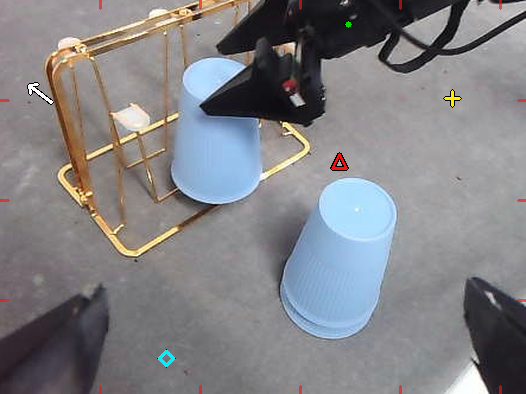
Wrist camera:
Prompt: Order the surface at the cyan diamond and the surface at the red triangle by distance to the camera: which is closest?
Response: the surface at the cyan diamond

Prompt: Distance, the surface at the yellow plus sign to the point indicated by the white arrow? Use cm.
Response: 50.7 cm

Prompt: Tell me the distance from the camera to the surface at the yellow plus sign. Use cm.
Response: 67.1 cm

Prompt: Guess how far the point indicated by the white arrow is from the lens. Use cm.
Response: 61.6 cm

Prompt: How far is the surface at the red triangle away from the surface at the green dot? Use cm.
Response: 24.5 cm

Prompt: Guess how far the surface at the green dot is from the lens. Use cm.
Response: 35.7 cm

